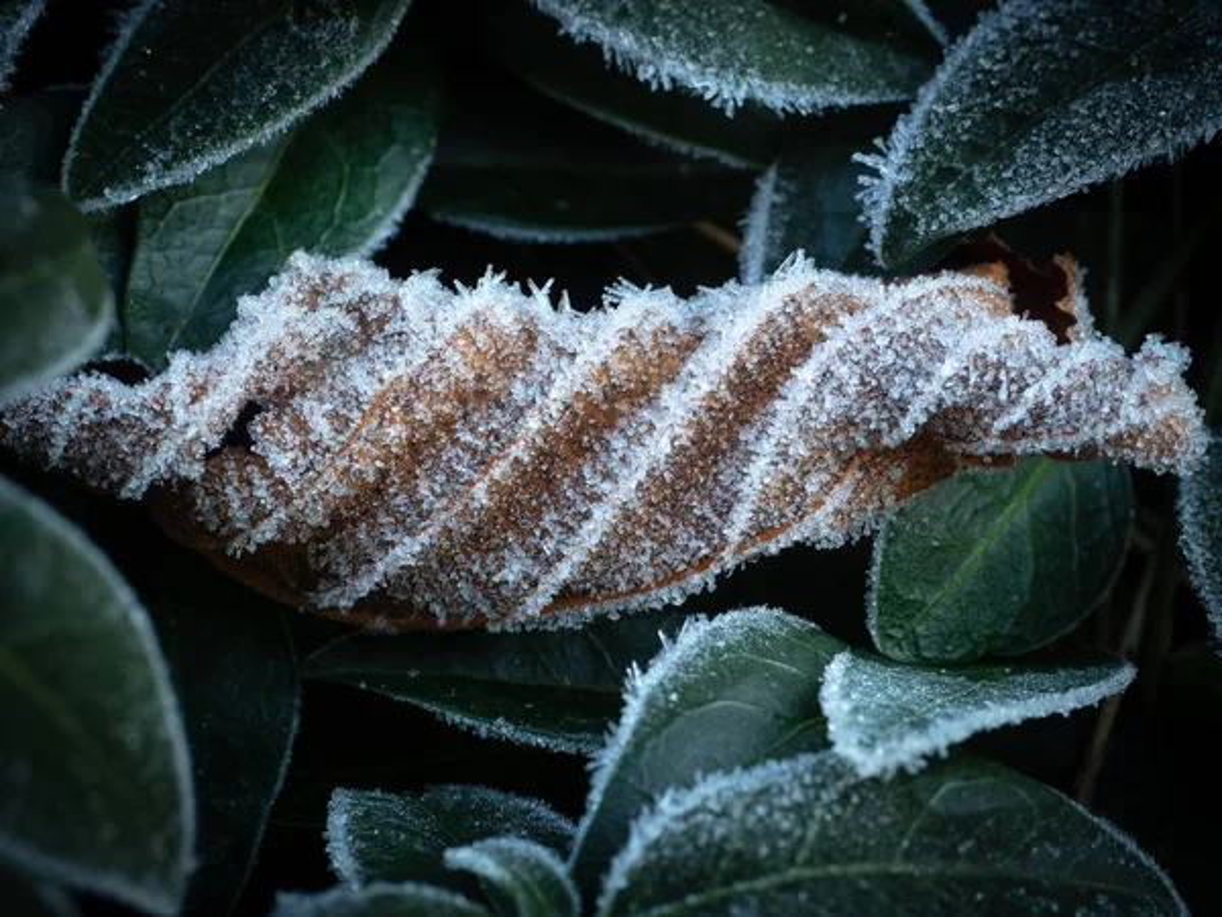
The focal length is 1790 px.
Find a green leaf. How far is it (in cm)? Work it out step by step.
Position in the image: (504, 675)
Edge pixels: (304, 671), (642, 663)
Apparent span = √((642 - 304)² + (671 - 663)²) = 338 px
Physical span ≈ 2.5 cm
Distance from the camera = focal length · physical span / apparent span = 1790 · 2.5 / 338 = 13.2 cm
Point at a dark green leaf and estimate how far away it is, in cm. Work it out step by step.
Position in the image: (880, 846)
Edge pixels: (628, 846), (1153, 862)
Apparent span = √((1153 - 628)² + (862 - 846)²) = 525 px
Physical span ≈ 3.3 cm
Distance from the camera = focal length · physical span / apparent span = 1790 · 3.3 / 525 = 11.3 cm
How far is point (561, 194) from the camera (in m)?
0.153
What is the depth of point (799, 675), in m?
0.125
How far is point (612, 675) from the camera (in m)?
0.134
